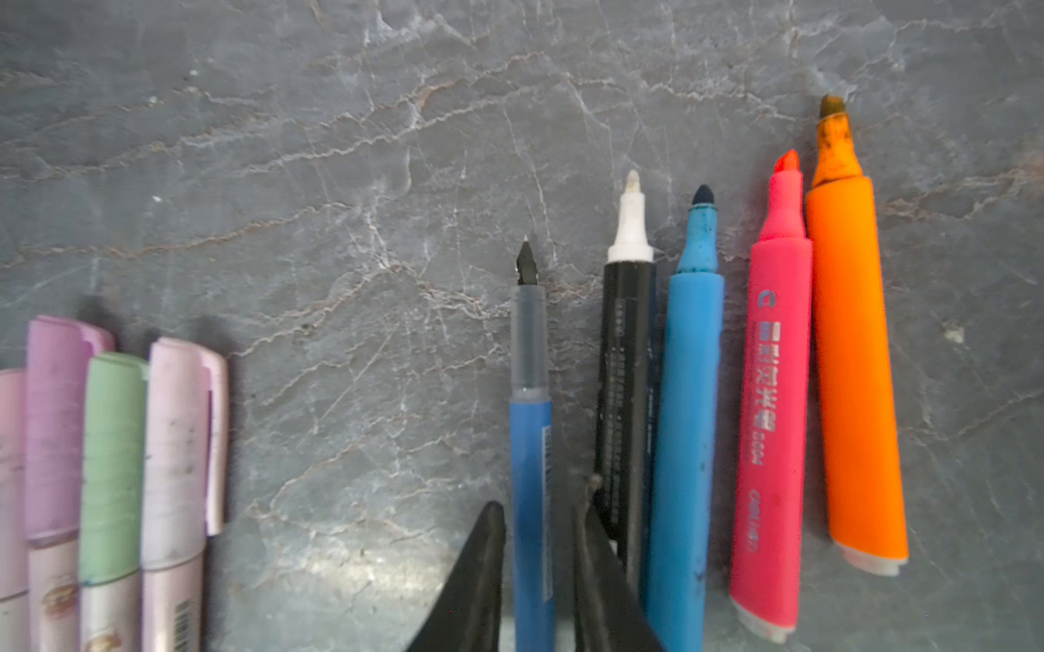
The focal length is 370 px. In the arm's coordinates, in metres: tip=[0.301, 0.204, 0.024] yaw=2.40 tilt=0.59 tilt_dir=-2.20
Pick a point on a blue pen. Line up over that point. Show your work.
Blue pen: pixel (676, 589)
Going straight down, the gripper lands at: (532, 516)
Error right in the image ≈ 0.036 m
Error up in the image ≈ -0.014 m
Image right, in the arm's axes = (cos(yaw), sin(yaw)) = (cos(2.40), sin(2.40)) = (-0.737, 0.675)
Image up, in the arm's axes = (-sin(yaw), cos(yaw)) = (-0.675, -0.737)
Move = error right × image right + error up × image up = 0.036 × (-0.737, 0.675) + (-0.014) × (-0.675, -0.737) = (-0.017, 0.035) m
Goal = tip + move = (0.301, 0.204) + (-0.017, 0.035) = (0.284, 0.239) m
Distance to move = √((-0.017)² + 0.035²) = 0.039 m
Already lined up (within 0.02 m)? 0.039 ≥ 0.02, so no
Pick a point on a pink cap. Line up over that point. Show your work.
Pink cap: pixel (186, 417)
Going straight down, the gripper lands at: (532, 516)
Error right in the image ≈ -0.096 m
Error up in the image ≈ 0.025 m
Image right, in the arm's axes = (cos(yaw), sin(yaw)) = (cos(2.40), sin(2.40)) = (-0.737, 0.675)
Image up, in the arm's axes = (-sin(yaw), cos(yaw)) = (-0.675, -0.737)
Move = error right × image right + error up × image up = -0.096 × (-0.737, 0.675) + 0.025 × (-0.675, -0.737) = (0.054, -0.083) m
Goal = tip + move = (0.301, 0.204) + (0.054, -0.083) = (0.355, 0.121) m
Distance to move = √(0.054² + (-0.083)²) = 0.099 m
Already lined up (within 0.02 m)? 0.099 ≥ 0.02, so no
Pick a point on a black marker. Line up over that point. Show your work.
Black marker: pixel (628, 293)
Going straight down, the gripper lands at: (532, 516)
Error right in the image ≈ 0.026 m
Error up in the image ≈ 0.056 m
Image right, in the arm's axes = (cos(yaw), sin(yaw)) = (cos(2.40), sin(2.40)) = (-0.737, 0.675)
Image up, in the arm's axes = (-sin(yaw), cos(yaw)) = (-0.675, -0.737)
Move = error right × image right + error up × image up = 0.026 × (-0.737, 0.675) + 0.056 × (-0.675, -0.737) = (-0.057, -0.024) m
Goal = tip + move = (0.301, 0.204) + (-0.057, -0.024) = (0.244, 0.180) m
Distance to move = √((-0.057)² + (-0.024)²) = 0.062 m
Already lined up (within 0.02 m)? 0.062 ≥ 0.02, so no
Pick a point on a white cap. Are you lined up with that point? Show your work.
White cap: pixel (632, 248)
Going straight down, the gripper lands at: (532, 516)
Error right in the image ≈ 0.028 m
Error up in the image ≈ 0.067 m
Image right, in the arm's axes = (cos(yaw), sin(yaw)) = (cos(2.40), sin(2.40)) = (-0.737, 0.675)
Image up, in the arm's axes = (-sin(yaw), cos(yaw)) = (-0.675, -0.737)
Move = error right × image right + error up × image up = 0.028 × (-0.737, 0.675) + 0.067 × (-0.675, -0.737) = (-0.066, -0.030) m
Goal = tip + move = (0.301, 0.204) + (-0.066, -0.030) = (0.235, 0.174) m
Distance to move = √((-0.066)² + (-0.030)²) = 0.072 m
Lined up (within 0.02 m)? 0.072 ≥ 0.02, so no
